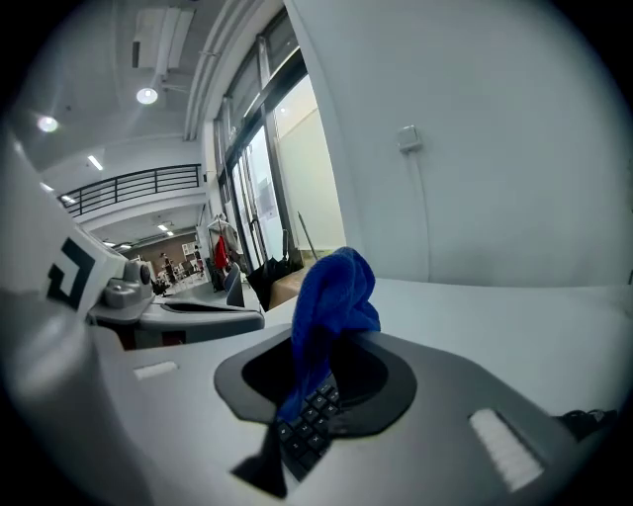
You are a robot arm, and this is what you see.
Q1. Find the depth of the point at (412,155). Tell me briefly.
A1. Looks like 45 cm.

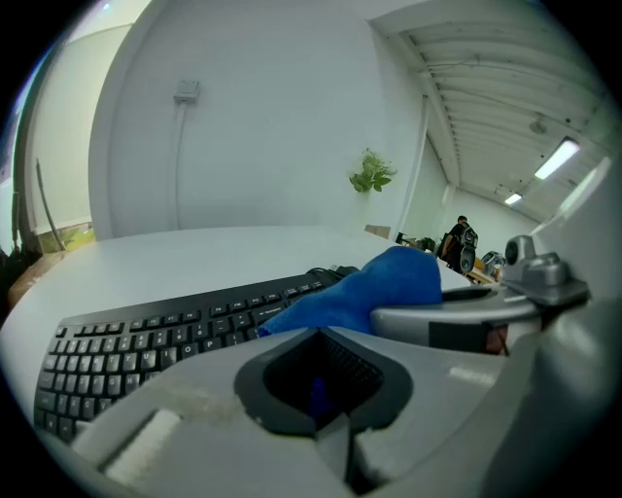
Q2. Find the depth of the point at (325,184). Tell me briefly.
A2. Looks like 76 cm.

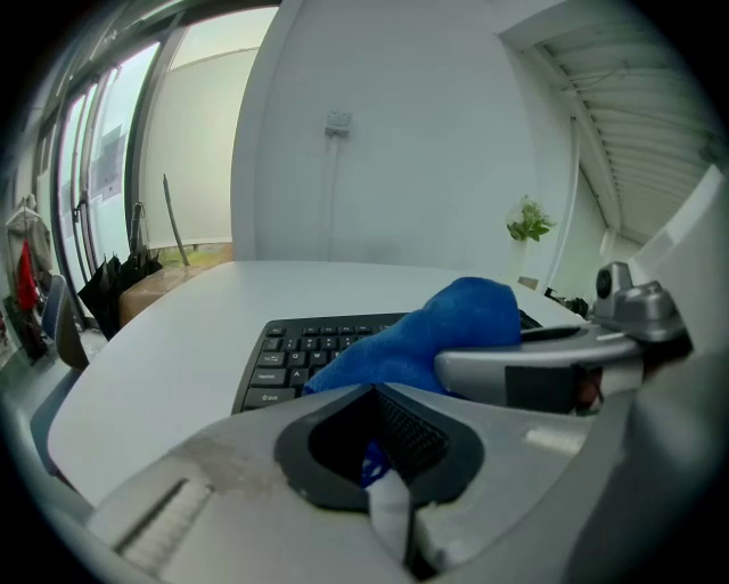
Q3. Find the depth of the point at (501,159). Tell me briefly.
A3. Looks like 62 cm.

